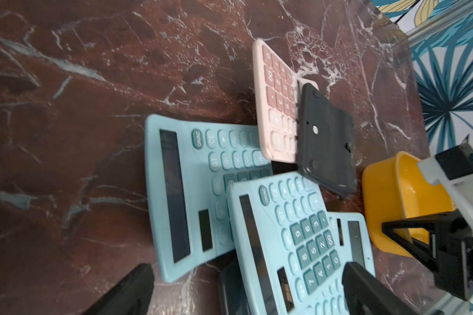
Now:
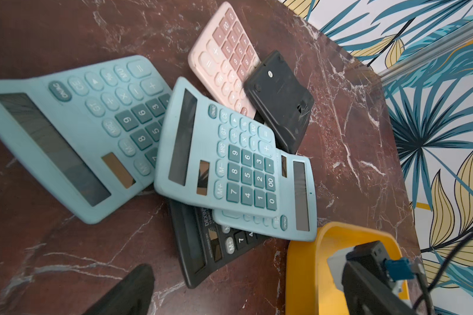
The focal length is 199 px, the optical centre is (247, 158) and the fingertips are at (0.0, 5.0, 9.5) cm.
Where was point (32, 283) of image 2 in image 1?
[89, 212]
